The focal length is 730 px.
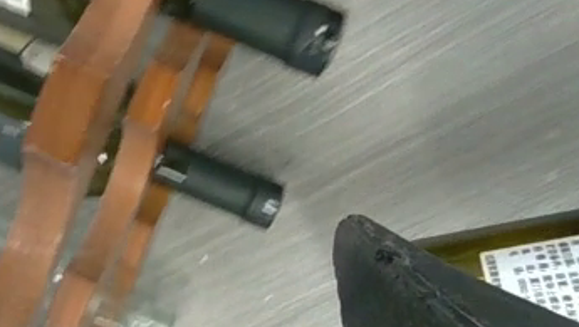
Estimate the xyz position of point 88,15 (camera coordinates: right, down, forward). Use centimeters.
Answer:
(-5.5, -4.0, 18.9)

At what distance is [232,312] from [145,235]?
82mm

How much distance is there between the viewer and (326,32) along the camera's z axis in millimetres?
282

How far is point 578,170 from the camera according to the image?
44.0 cm

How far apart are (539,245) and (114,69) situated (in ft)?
0.491

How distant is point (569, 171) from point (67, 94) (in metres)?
0.335

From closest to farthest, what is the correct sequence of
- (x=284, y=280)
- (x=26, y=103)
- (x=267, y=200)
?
(x=26, y=103) < (x=267, y=200) < (x=284, y=280)

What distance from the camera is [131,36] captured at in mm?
191

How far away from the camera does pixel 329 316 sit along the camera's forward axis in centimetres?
45.6

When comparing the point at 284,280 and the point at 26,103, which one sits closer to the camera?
the point at 26,103

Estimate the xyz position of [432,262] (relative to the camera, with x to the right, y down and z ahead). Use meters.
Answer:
(0.020, 0.015, 0.114)

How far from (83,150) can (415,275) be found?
4.19 inches

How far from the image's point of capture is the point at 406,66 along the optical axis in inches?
17.09

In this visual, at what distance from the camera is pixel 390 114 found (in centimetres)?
43.8

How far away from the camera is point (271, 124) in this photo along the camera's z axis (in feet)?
1.446

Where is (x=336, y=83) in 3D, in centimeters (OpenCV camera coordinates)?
(2.6, -4.8, 43.6)

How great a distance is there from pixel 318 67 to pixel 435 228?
18.8 cm

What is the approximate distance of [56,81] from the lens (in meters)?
0.179

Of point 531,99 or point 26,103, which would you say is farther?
point 531,99

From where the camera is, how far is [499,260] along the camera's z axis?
25.1 cm

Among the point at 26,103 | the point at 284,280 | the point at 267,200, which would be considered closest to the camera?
the point at 26,103

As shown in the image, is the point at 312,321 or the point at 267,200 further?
the point at 312,321

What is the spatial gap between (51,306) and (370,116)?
0.721ft
